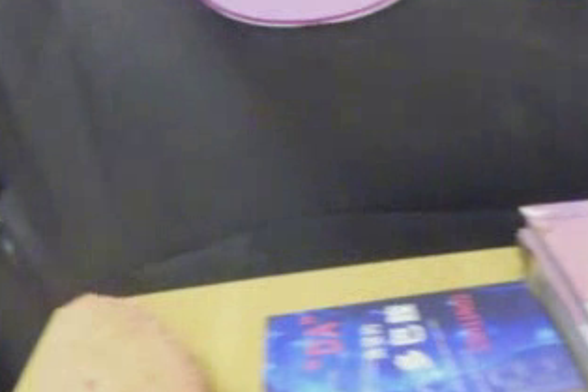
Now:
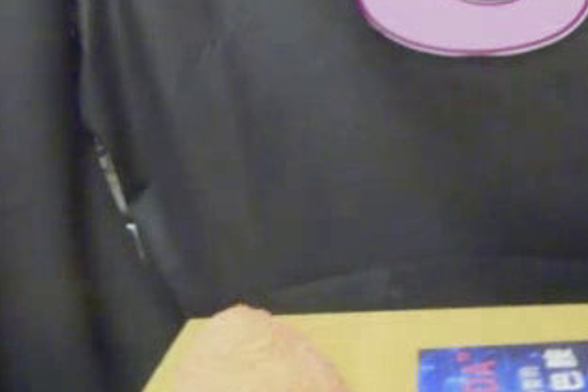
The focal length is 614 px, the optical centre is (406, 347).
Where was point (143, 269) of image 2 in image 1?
[11, 264]
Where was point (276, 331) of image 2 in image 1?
[124, 314]
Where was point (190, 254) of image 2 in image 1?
[53, 245]
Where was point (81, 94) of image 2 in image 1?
out of view
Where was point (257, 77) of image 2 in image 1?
[97, 66]
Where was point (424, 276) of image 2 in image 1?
[276, 244]
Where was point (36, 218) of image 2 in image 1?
out of view
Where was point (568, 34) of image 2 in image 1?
out of view
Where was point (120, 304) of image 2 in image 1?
out of view
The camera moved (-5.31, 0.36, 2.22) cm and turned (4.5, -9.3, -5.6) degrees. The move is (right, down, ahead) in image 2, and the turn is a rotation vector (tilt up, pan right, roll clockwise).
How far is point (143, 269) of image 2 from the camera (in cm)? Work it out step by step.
Same point in image 1: (11, 264)
Lens distortion: too large to triangulate
Depth by eye ≈ 78.5 cm
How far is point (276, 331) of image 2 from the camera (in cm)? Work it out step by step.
Same point in image 1: (124, 314)
Lens distortion: too large to triangulate
Depth by eye ≈ 51.0 cm
